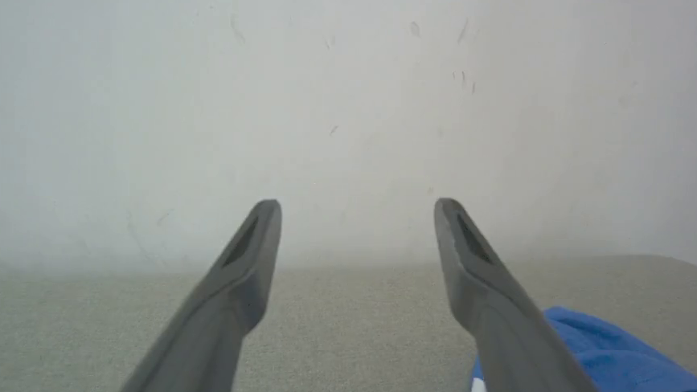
Question: Camera-to-point column 354, row 322 range? I need it in cm.
Answer: 36.4cm

Question: Camera-to-point column 550, row 345 range? I need it in cm.
Answer: 6.5cm

Question: Camera-to-point column 413, row 59 range? I need it in cm.
Answer: 46.9cm

Question: Camera-to-point column 212, row 52 range? I need it in cm.
Answer: 42.4cm

